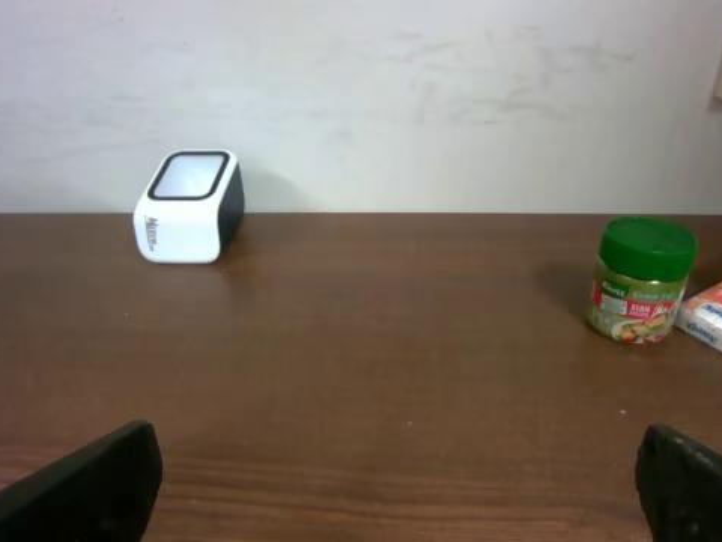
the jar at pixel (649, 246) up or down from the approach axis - down
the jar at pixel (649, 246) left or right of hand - right
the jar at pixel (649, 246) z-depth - 35.3 cm
